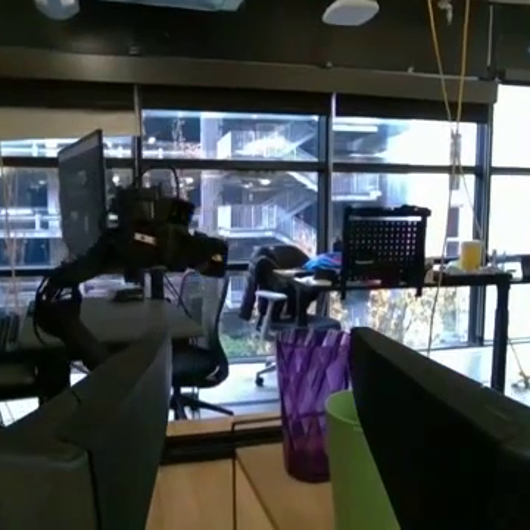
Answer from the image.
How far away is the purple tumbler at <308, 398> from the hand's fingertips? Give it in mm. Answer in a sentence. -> The Euclidean distance from the gripper fingertips to the purple tumbler at <308, 398> is 446 mm.
